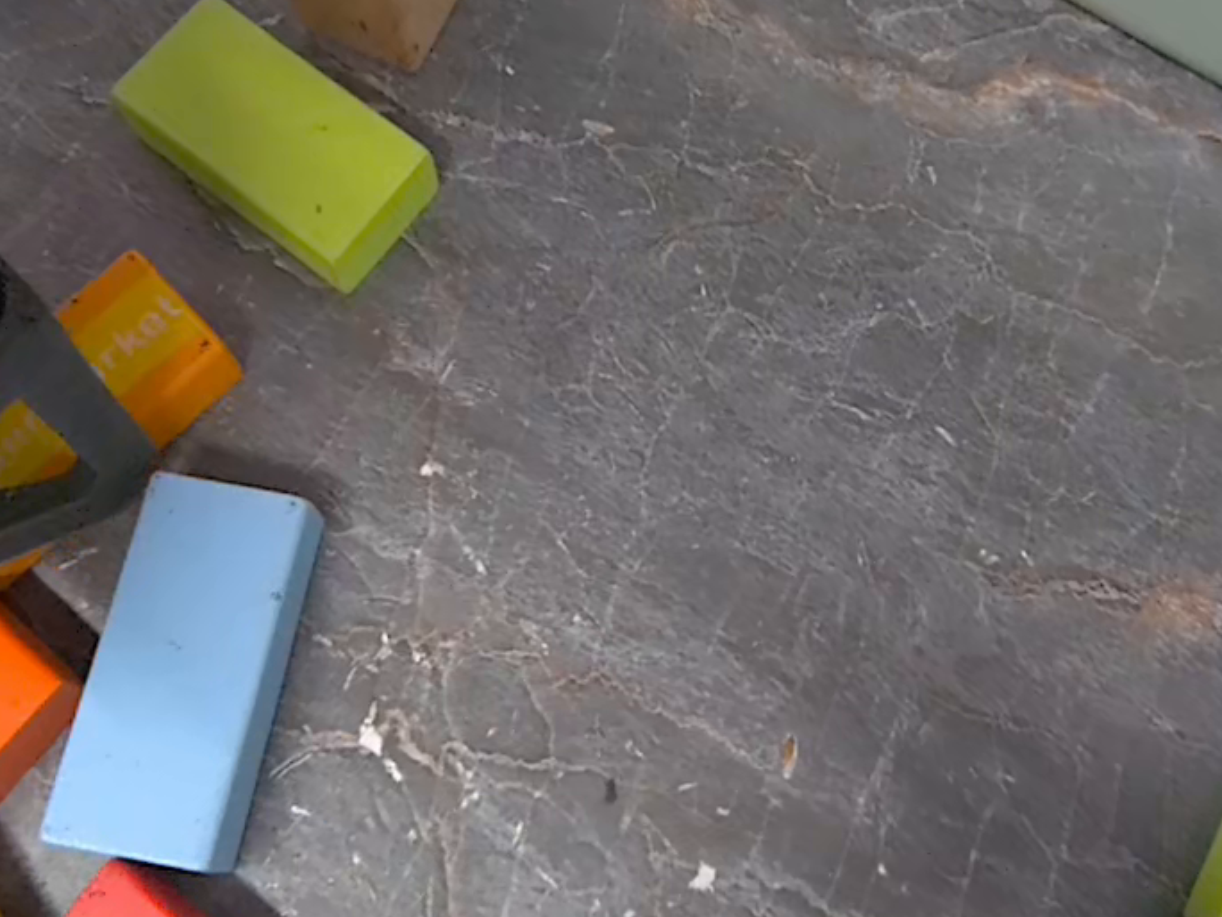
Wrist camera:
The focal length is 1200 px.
Can u tell how long the lime green bar located at x=233, y=106 is
A. 6.3 cm
B. 4.4 cm
A.
need width of the lime green bar located at x=233, y=106
A. 6.5 cm
B. 28.3 cm
C. 3.1 cm
D. 13.6 cm
C.
What's the camera's distance to the lime green bar located at x=233, y=106?
A. 24.2 cm
B. 15.4 cm
C. 38.1 cm
D. 59.8 cm
A.
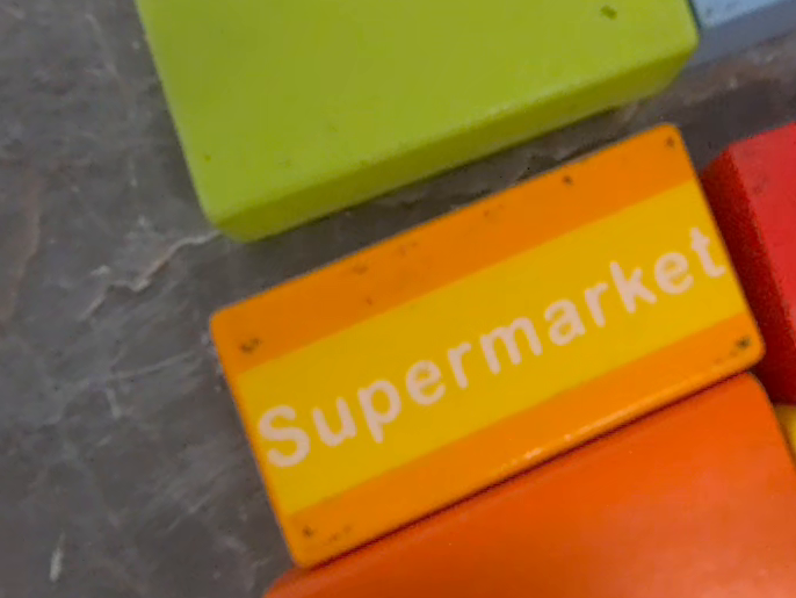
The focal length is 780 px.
Can u tell how long the Supermarket block located at x=534, y=319 is
A. 0.8 cm
B. 3.0 cm
C. 5.7 cm
D. 1.5 cm
C.
need width of the Supermarket block located at x=534, y=319
A. 2.8 cm
B. 0.3 cm
C. 1.4 cm
D. 0.7 cm
A.
What's the camera's distance to the Supermarket block located at x=534, y=319?
A. 5.9 cm
B. 4.0 cm
C. 2.7 cm
D. 8.8 cm
D.
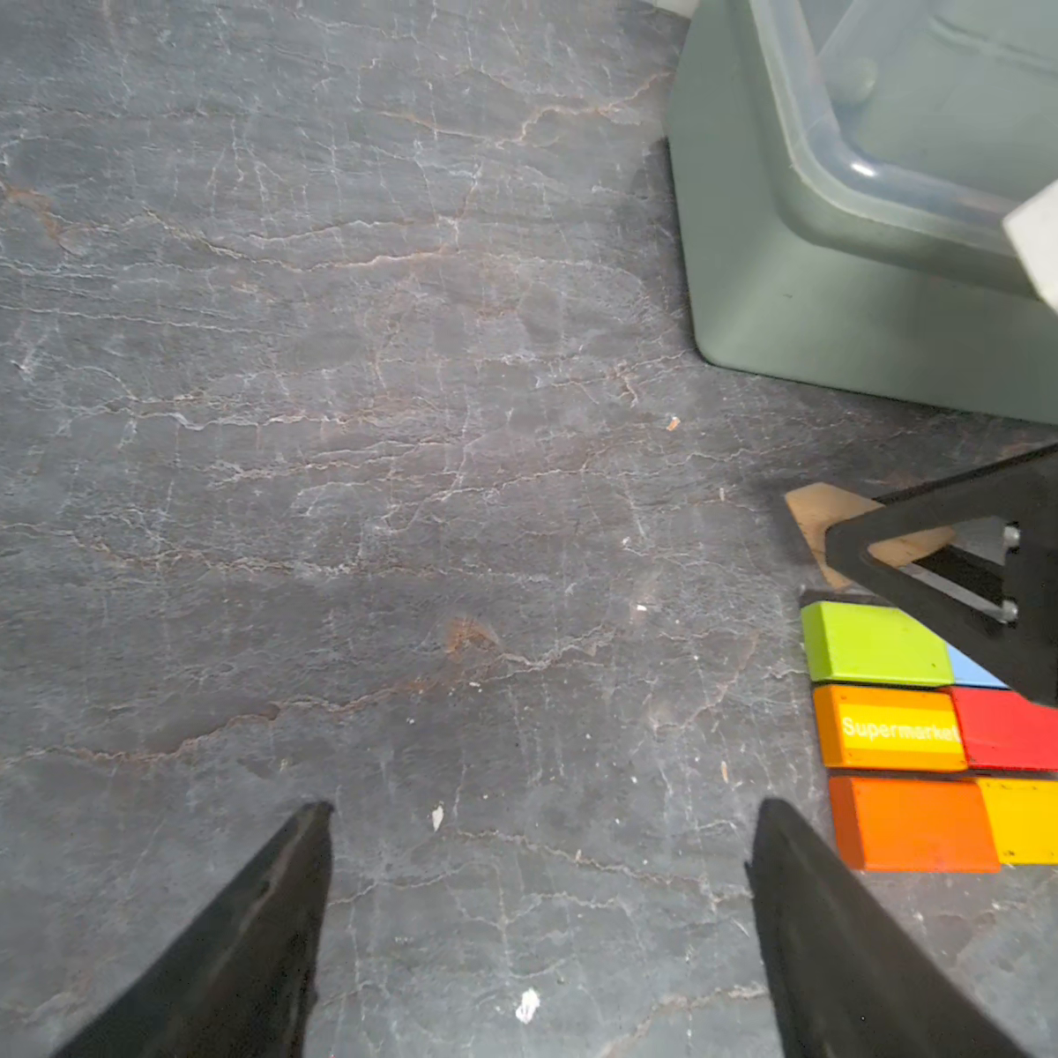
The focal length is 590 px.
Can u tell how long the orange block located at x=912, y=824 is
A. 11.0 cm
B. 19.4 cm
C. 3.5 cm
D. 6.2 cm
D.
What's the camera's distance to the orange block located at x=912, y=824?
A. 90.9 cm
B. 22.5 cm
C. 11.2 cm
D. 45.2 cm
B.
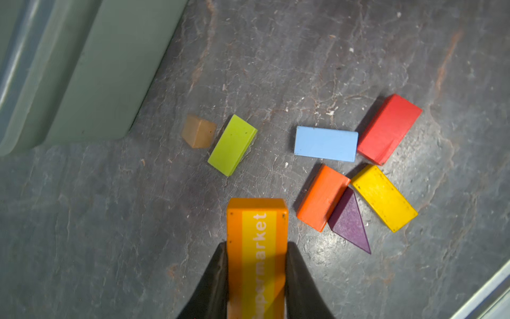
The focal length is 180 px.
Can u tell how long the light blue bar located at x=321, y=143 is
A. 6.0 cm
B. 10.0 cm
A.
What's the camera's distance to the striped orange bar located at x=257, y=217?
A. 2.2 cm
B. 4.3 cm
C. 8.3 cm
C.
